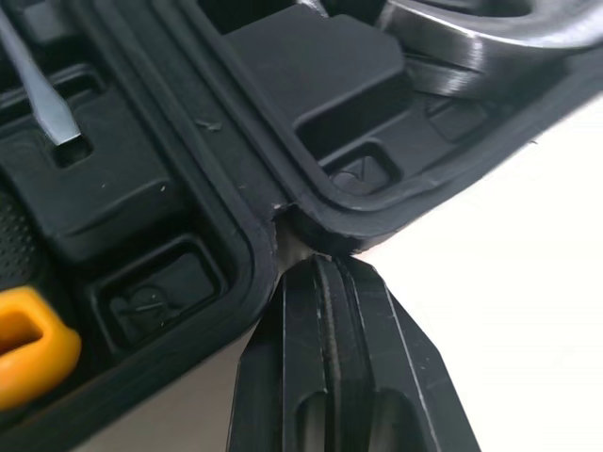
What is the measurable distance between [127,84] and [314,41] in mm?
49

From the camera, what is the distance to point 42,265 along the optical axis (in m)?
0.075

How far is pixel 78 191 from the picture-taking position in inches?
3.24

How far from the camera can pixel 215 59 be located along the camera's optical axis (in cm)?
9.0

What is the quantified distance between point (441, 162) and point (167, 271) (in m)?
0.070

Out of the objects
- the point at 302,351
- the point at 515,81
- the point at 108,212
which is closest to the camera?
the point at 302,351

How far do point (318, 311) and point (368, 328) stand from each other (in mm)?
10

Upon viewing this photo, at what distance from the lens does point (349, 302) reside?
7.1cm

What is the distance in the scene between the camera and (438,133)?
0.104 m

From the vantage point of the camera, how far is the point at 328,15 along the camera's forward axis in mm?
106

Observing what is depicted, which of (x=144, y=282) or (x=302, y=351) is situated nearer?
(x=302, y=351)

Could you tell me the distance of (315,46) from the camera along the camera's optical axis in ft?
0.320

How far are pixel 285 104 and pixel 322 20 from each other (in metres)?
0.030

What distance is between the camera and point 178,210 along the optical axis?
3.33 inches

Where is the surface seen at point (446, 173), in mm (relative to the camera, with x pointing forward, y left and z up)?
(80, -32, 12)

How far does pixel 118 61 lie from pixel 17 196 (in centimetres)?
3.9

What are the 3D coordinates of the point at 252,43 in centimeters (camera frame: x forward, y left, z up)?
(9.7, 1.3, 4.8)

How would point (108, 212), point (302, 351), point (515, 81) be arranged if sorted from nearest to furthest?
point (302, 351) < point (108, 212) < point (515, 81)

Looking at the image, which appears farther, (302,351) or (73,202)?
(73,202)

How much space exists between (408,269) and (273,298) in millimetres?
49

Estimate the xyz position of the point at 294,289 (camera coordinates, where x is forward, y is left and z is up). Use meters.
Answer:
(0.077, 0.001, -0.013)

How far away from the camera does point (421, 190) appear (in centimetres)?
7.9
